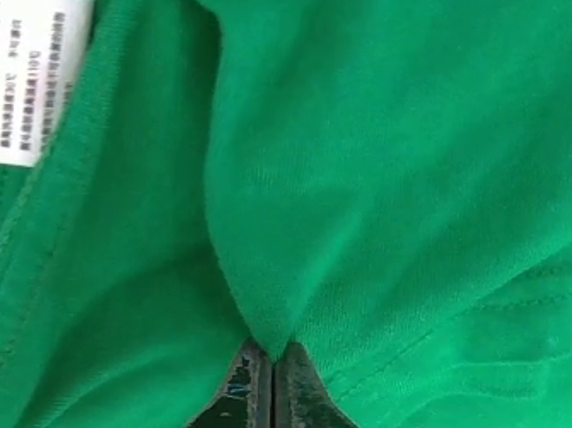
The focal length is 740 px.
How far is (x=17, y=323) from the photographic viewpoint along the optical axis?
0.126 meters

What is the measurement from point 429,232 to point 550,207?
0.025m

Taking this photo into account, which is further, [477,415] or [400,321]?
[477,415]

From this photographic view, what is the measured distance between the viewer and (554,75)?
0.144 m

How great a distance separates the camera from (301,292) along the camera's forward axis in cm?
14.2

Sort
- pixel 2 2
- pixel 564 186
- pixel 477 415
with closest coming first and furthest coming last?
pixel 2 2, pixel 564 186, pixel 477 415

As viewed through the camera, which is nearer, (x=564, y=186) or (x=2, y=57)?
(x=2, y=57)

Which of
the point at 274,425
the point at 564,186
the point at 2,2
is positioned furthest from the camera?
the point at 564,186

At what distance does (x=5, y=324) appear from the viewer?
0.125 meters

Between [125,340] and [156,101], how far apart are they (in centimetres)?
4.7

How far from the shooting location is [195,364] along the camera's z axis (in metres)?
0.150

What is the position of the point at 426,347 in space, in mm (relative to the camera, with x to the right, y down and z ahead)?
(32, 31, 168)

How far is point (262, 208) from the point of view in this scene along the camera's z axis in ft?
0.450

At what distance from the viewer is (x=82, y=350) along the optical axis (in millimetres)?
140

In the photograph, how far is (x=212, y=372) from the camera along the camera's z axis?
15.3cm

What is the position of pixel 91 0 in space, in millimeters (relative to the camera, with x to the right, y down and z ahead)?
(-32, -35, 125)

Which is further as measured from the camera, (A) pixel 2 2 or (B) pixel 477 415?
(B) pixel 477 415

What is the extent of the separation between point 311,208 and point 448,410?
0.269 feet

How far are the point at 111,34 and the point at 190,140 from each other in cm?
2.4

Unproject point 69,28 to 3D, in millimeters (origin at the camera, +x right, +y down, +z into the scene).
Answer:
(-36, -31, 125)

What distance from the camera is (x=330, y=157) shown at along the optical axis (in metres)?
0.136

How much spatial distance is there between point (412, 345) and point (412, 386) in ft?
0.063
